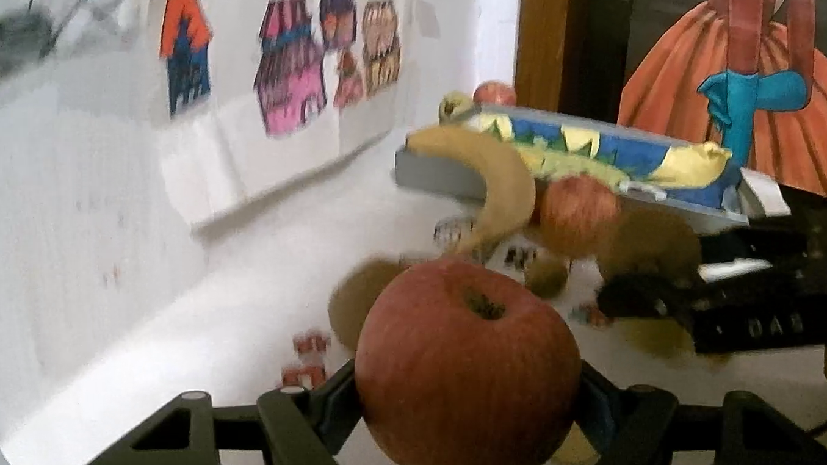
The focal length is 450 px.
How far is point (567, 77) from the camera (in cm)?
72.7
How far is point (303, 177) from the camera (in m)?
0.373
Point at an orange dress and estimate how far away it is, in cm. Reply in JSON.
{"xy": [810, 147], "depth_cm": 75.2}
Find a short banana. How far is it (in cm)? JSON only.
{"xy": [508, 207], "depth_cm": 32.3}
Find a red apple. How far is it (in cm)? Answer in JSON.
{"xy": [467, 370], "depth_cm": 10.5}
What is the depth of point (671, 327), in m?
0.249
